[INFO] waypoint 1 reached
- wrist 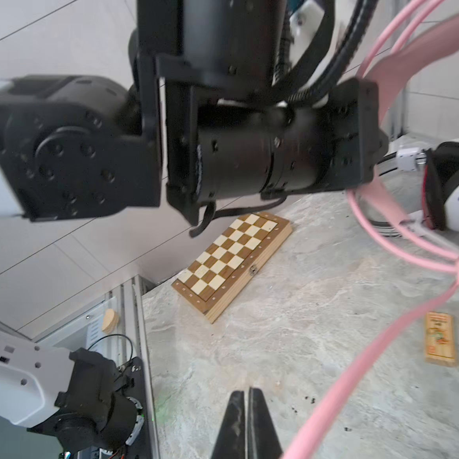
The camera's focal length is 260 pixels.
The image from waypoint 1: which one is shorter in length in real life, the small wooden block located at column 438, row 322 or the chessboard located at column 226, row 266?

small wooden block

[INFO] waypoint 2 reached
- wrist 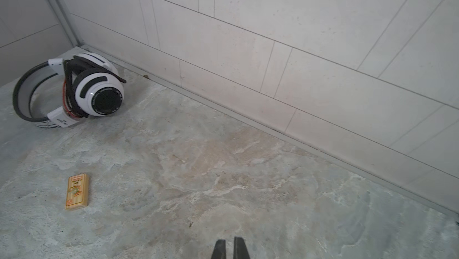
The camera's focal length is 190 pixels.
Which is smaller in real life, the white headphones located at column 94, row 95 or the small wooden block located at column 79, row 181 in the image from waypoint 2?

small wooden block

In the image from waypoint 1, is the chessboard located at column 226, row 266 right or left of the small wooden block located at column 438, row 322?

left

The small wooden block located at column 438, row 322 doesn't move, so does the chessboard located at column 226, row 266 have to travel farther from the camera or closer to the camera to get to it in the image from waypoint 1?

closer

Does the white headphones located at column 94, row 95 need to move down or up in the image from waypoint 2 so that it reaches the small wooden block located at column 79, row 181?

down

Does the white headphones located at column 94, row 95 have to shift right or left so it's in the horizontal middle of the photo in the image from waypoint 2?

right

